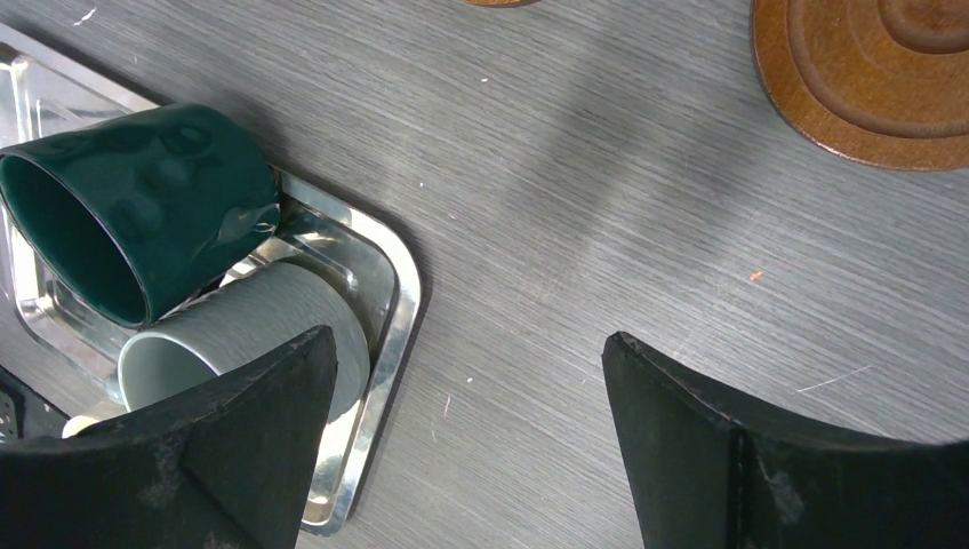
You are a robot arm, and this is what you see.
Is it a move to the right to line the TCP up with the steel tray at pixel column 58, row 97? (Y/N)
N.
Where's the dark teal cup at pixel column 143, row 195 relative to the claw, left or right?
left
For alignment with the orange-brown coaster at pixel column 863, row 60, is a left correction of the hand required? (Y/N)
N.
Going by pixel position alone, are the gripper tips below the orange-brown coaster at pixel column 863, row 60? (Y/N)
Y.
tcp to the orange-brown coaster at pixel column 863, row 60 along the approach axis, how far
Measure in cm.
7.2
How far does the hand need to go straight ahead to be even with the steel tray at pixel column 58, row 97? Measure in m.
0.215
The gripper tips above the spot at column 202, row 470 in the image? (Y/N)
Y.
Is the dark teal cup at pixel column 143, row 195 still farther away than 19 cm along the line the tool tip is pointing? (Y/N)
N.
